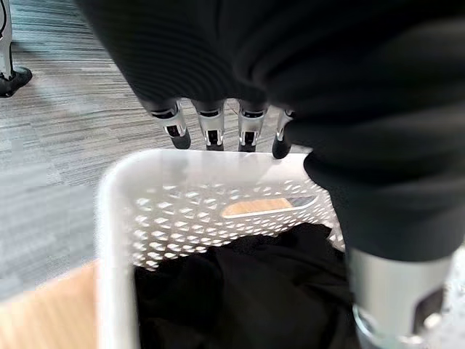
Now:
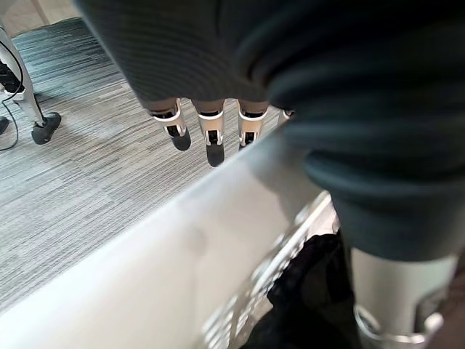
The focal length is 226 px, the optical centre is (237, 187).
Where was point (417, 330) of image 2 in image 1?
on the gripper
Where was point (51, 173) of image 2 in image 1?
[3, 132]
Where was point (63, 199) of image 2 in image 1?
[8, 164]
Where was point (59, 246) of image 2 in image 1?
out of view
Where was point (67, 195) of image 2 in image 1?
[13, 161]
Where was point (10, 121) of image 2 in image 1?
out of view
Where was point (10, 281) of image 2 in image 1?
out of view
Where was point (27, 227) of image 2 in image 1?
out of view
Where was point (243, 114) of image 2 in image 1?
on the gripper
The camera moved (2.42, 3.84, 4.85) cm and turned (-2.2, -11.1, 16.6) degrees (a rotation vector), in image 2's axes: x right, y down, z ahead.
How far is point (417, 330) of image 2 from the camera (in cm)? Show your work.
Match in image 1: it moves with the camera, so can't triangulate
Estimated depth ~ 6.9 cm
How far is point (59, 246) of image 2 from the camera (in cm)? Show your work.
Match in image 1: out of view, so can't triangulate
Estimated depth ~ 59.0 cm
